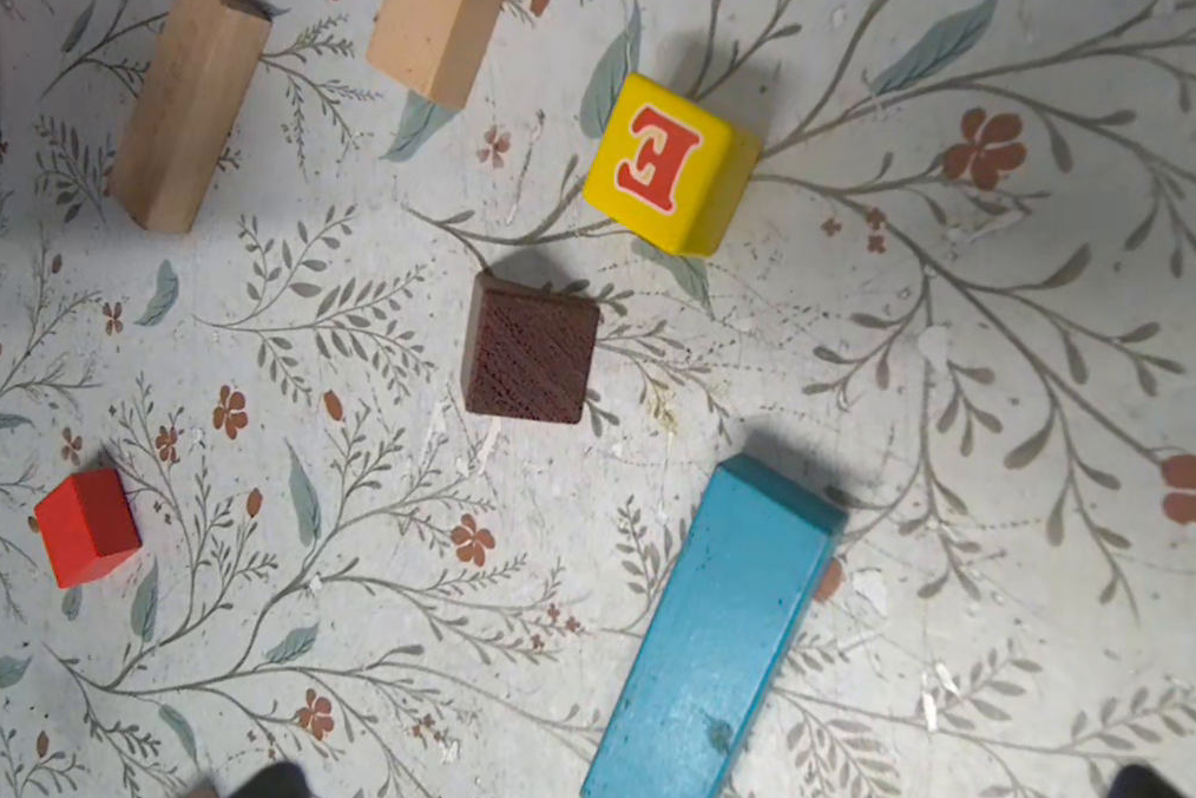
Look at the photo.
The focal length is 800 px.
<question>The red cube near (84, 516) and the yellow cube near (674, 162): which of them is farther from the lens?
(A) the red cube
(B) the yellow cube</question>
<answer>(A) the red cube</answer>
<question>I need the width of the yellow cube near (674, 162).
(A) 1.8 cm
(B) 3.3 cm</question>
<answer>(B) 3.3 cm</answer>
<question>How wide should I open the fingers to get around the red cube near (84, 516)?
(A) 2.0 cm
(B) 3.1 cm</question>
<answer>(B) 3.1 cm</answer>
